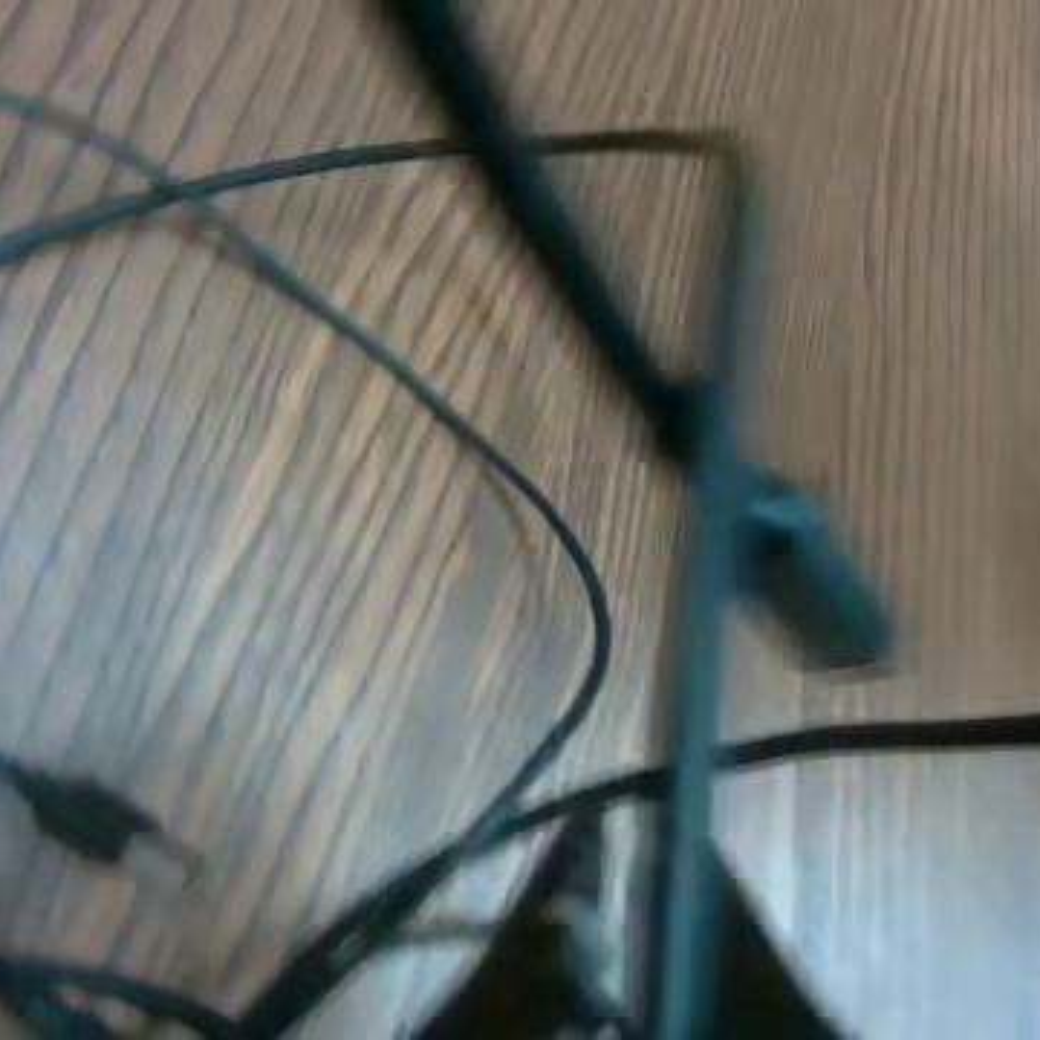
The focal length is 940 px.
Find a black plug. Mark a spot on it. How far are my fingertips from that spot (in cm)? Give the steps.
Where the fingertips would meet: pixel (637, 853), depth ≈ 9.5 cm
Black plug: pixel (88, 819), depth ≈ 18.4 cm
Forward = object depth − fingertip depth = 18.4 − 9.5 = 8.9 cm
Right of the fingertips ≈ -10.9 cm
Down from the fingertips ≈ 2.5 cm
Distance = √(forward² + right² + down²) = √(8.9² + (-10.9)² + 2.5²) = 14.3 cm
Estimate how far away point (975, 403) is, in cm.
36.0
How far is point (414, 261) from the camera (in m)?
0.252
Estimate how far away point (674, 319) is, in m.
0.294
